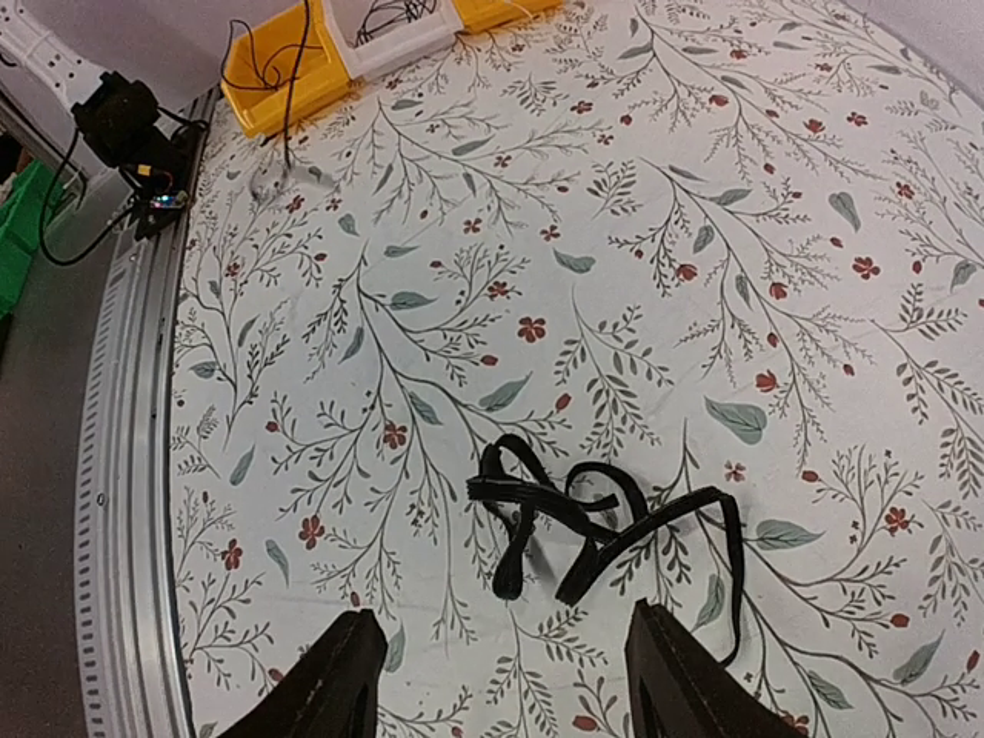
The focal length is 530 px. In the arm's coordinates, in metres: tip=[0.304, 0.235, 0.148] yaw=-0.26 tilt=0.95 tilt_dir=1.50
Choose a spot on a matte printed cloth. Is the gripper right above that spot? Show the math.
Matte printed cloth: pixel (657, 239)
Going straight down, the gripper lands at: (584, 622)
Gap right in the image ~ 0.062 m
Gap up in the image ~ 0.204 m
Image right, in the arm's axes = (cos(yaw), sin(yaw)) = (cos(-0.26), sin(-0.26)) = (0.966, -0.257)
Image up, in the arm's axes = (-sin(yaw), cos(yaw)) = (0.257, 0.966)
Move = gap right * image right + gap up * image up = 0.062 * (0.966, -0.257) + 0.204 * (0.257, 0.966) = (0.112, 0.181) m
Goal = tip + move = (0.304, 0.235) + (0.112, 0.181) = (0.416, 0.416) m
Length of the move = sqrt(0.112**2 + 0.181**2) = 0.213 m
Lined up (within 0.02 m)? 0.213 >= 0.02, so no
